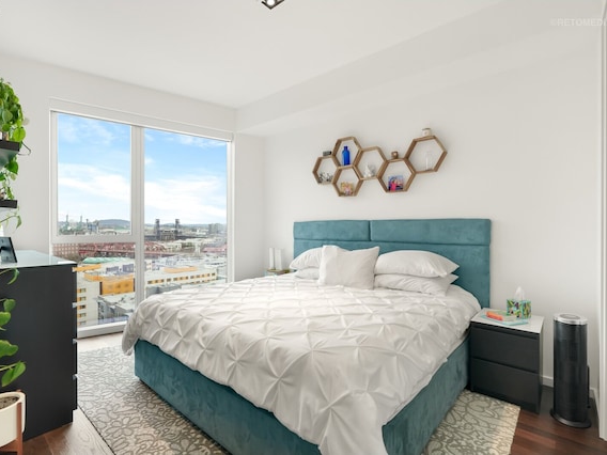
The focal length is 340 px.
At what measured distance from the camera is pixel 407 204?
356cm

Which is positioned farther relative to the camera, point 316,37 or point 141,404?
point 316,37

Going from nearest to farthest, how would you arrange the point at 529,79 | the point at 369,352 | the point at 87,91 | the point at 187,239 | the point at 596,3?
1. the point at 369,352
2. the point at 596,3
3. the point at 529,79
4. the point at 87,91
5. the point at 187,239

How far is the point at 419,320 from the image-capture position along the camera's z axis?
2.09 metres

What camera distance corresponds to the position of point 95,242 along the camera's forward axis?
3801 mm

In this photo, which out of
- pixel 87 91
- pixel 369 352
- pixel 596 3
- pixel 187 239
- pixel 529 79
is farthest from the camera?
pixel 187 239

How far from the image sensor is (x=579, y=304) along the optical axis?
261 centimetres

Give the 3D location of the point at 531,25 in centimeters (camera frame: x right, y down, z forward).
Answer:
(155, -137, 237)

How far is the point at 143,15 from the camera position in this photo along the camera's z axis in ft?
8.29

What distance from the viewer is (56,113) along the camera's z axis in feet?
11.4

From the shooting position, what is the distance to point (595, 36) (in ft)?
7.86

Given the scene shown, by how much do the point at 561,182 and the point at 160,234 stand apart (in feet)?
13.6

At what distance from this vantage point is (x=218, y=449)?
1.87m

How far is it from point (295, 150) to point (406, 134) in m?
1.60

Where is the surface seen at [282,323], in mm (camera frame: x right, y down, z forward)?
(-122, 548, 1955)

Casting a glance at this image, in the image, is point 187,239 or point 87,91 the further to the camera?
point 187,239

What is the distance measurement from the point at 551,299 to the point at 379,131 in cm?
221

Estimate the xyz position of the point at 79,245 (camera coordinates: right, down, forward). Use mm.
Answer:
(-2463, 194, 3676)

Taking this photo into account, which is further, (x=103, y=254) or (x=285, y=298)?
(x=103, y=254)

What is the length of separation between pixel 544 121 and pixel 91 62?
161 inches

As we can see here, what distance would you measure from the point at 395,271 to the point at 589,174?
5.15 feet

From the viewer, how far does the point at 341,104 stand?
365cm

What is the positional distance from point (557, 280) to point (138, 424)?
10.3 ft
